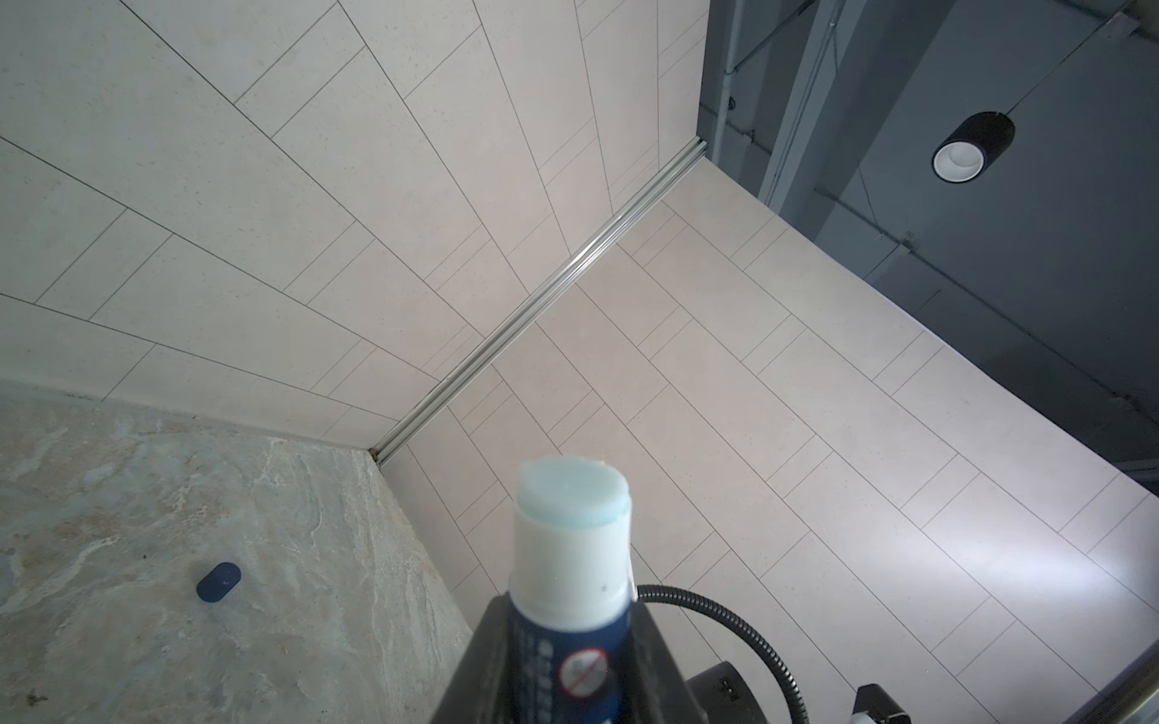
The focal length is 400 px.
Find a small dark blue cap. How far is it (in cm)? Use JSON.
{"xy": [223, 577], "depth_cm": 39.7}
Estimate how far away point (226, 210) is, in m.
0.430
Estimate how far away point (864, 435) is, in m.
0.702
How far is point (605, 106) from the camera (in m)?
0.668
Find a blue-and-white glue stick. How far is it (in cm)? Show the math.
Pixel: (573, 501)
Endpoints: (509, 590), (631, 590)
Span in pixels = 631 − 509 = 122 px
Physical span ≈ 2.3 cm
Depth = focal length × physical span ÷ span in pixels = 400 × 2.3 ÷ 122 = 7.5 cm
